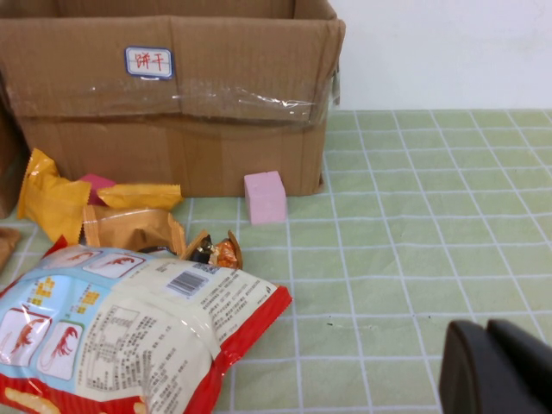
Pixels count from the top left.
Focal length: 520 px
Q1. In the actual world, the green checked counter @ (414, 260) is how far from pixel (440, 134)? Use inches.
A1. 9.5 inches.

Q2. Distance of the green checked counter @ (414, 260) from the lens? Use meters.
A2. 0.516 meters.

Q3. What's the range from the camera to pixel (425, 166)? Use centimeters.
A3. 63.5 centimeters.

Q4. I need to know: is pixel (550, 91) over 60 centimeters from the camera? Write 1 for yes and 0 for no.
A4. 1

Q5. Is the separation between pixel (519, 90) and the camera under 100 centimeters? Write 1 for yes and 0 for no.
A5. 1

